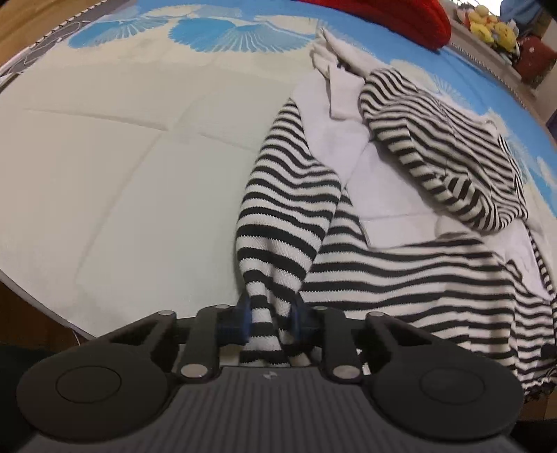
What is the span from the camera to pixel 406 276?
0.190 meters

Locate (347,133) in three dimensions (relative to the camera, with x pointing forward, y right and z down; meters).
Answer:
(0.250, 0.079, -0.105)

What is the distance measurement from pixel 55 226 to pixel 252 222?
0.576ft

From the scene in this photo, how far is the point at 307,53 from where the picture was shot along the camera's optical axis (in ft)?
1.180

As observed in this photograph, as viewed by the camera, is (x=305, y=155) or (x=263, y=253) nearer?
(x=263, y=253)

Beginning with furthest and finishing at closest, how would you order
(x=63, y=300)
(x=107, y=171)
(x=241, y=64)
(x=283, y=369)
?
1. (x=241, y=64)
2. (x=107, y=171)
3. (x=63, y=300)
4. (x=283, y=369)

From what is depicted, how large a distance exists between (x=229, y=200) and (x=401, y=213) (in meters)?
0.157

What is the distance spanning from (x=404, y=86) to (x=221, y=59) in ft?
0.857

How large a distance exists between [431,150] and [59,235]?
38.5 cm

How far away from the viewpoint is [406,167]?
0.236m

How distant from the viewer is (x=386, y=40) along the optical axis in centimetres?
52.3

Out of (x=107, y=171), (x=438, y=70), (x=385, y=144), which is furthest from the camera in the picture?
(x=438, y=70)

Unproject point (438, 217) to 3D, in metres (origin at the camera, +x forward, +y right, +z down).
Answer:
(0.224, 0.168, -0.016)

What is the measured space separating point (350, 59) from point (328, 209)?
30.0 cm

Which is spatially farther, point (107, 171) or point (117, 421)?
point (107, 171)

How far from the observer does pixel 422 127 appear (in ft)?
0.792

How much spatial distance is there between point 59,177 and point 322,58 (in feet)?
1.310

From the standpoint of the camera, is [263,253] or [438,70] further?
[438,70]

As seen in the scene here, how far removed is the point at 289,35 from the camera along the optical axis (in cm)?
38.7

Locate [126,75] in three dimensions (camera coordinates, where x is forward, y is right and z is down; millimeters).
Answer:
(270, -204, -220)

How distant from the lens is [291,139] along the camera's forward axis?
23.0cm

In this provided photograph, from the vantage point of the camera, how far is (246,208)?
6.99 inches

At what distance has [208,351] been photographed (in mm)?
69
